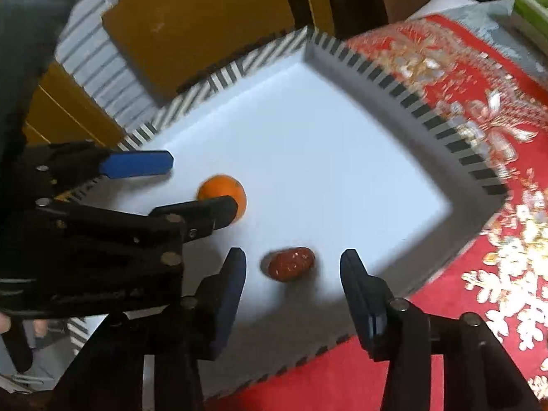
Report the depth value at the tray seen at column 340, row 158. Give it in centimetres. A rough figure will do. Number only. 18
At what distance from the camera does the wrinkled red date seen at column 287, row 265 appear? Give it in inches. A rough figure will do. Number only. 6
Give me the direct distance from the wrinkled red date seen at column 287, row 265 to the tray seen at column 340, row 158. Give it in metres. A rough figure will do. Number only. 0.08
